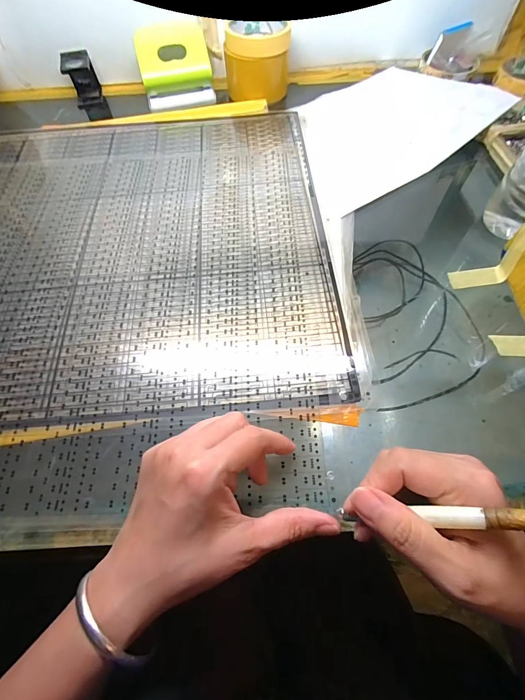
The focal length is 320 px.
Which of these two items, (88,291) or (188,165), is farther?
(188,165)

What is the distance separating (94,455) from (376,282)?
46.8 centimetres

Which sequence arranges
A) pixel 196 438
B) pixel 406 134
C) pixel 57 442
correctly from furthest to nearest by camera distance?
pixel 406 134 → pixel 57 442 → pixel 196 438

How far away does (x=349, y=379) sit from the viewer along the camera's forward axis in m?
0.259

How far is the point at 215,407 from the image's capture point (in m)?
0.255

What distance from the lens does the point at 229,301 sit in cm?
30.3

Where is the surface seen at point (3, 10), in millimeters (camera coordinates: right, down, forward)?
(-362, -474, 452)

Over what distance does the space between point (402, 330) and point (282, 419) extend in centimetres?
31.9

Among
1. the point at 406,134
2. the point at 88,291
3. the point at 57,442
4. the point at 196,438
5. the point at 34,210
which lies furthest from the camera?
the point at 406,134

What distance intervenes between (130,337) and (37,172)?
0.307 meters

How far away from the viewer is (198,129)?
453 mm

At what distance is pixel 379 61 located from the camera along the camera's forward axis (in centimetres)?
52.7

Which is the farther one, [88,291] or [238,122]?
[238,122]

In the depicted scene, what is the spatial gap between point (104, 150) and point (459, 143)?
1.500 ft

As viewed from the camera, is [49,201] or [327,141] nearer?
[49,201]

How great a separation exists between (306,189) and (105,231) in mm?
232

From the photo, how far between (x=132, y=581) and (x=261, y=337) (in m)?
0.187

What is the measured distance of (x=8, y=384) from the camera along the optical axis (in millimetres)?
271

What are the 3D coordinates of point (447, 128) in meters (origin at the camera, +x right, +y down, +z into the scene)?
(0.238, -0.285, 0.415)

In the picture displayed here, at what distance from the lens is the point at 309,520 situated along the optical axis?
0.195m

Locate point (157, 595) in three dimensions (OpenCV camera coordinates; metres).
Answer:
(-0.055, 0.129, 0.169)

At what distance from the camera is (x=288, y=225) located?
35.0 centimetres

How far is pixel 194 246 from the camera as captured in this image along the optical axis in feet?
1.113
